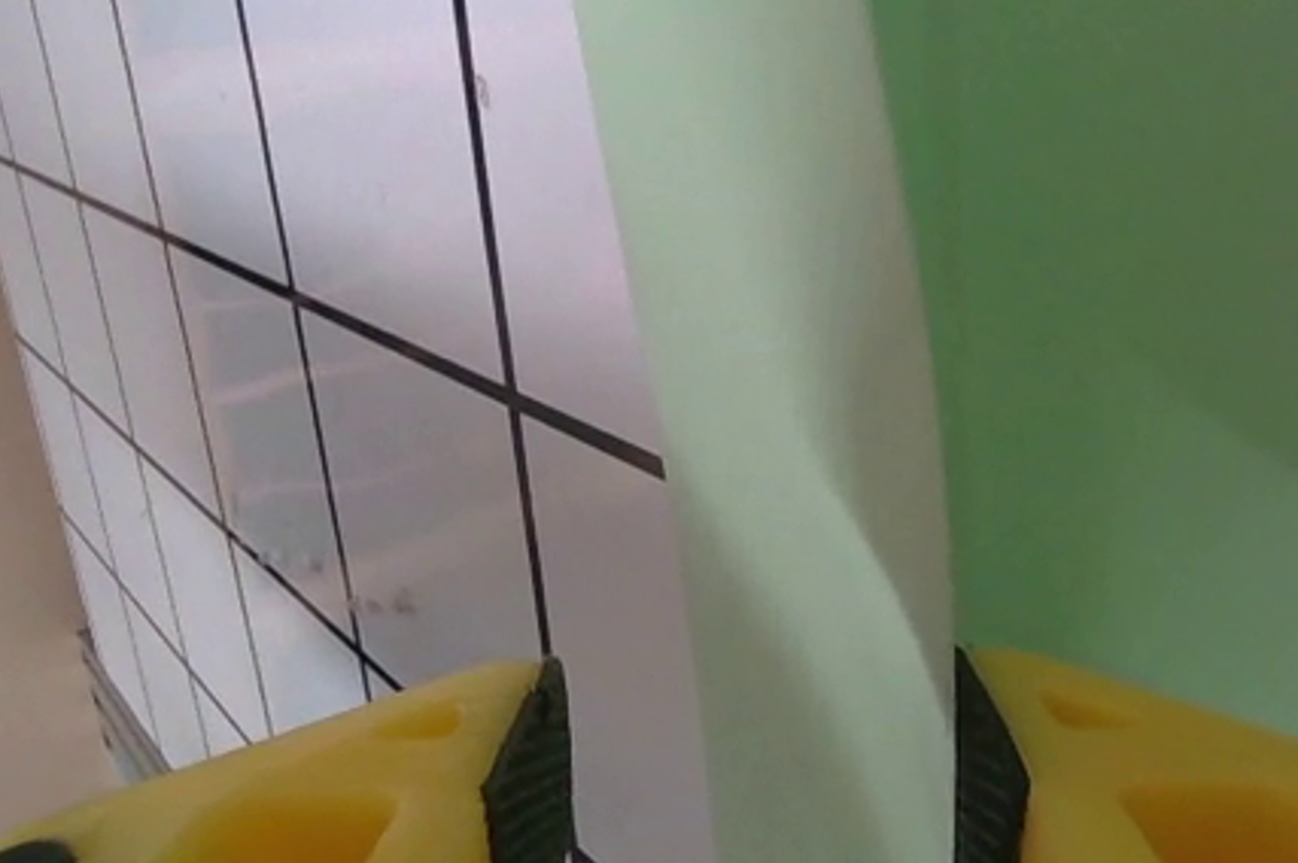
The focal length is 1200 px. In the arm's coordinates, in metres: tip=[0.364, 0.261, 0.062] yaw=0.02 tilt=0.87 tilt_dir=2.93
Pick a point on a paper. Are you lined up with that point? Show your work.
Paper: pixel (755, 293)
Where the gripper would land, going straight down: (1107, 513)
Error right in the picture ≈ -0.053 m
Error up in the picture ≈ 0.013 m
Picture right, in the arm's axes = (cos(yaw), sin(yaw)) = (cos(0.02), sin(0.02)) = (1.000, 0.020)
Picture up, in the arm's axes = (-sin(yaw), cos(yaw)) = (-0.020, 1.000)
Move = error right × picture right + error up × picture up = -0.053 × (1.000, 0.020) + 0.013 × (-0.020, 1.000) = (-0.053, 0.012) m
Goal = tip + move = (0.364, 0.261) + (-0.053, 0.012) = (0.311, 0.273) m
Distance to move = √((-0.053)² + 0.012²) = 0.054 m
Lined up (within 0.02 m)? 0.054 ≥ 0.02, so no
